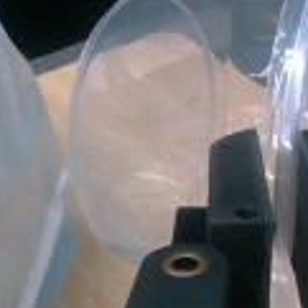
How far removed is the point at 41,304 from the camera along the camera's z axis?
0.29 m

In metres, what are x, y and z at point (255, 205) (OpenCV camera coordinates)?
(0.015, 0.008, 0.081)

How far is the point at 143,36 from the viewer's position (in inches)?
7.37

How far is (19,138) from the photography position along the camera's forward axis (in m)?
0.26

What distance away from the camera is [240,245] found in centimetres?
7.8

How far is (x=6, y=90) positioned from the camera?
24.5 cm

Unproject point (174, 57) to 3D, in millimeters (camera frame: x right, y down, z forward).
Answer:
(7, -31, 181)

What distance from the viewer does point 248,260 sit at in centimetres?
7.9

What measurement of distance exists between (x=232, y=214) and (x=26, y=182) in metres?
0.20

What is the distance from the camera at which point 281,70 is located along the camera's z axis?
108 mm

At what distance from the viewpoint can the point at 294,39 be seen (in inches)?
4.27

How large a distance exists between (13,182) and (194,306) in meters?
0.20

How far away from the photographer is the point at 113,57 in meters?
0.19

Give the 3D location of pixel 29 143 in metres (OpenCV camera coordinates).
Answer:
(-0.057, -0.005, 0.265)
